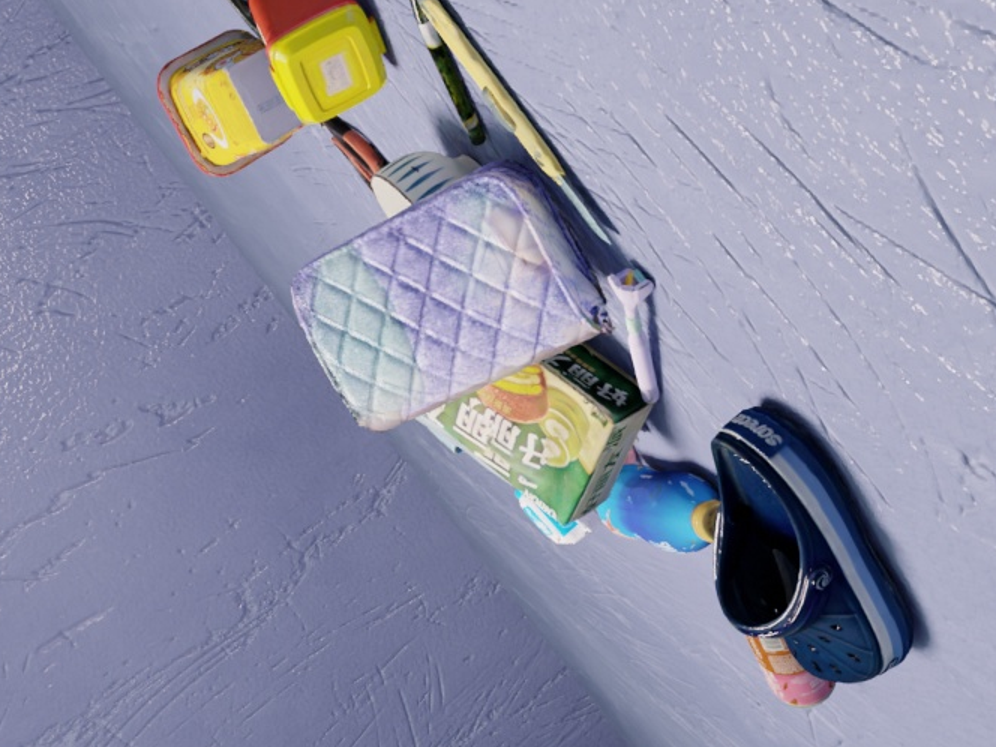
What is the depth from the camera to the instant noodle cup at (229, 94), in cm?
124.5
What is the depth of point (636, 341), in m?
0.93
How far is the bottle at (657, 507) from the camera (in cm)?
111.0
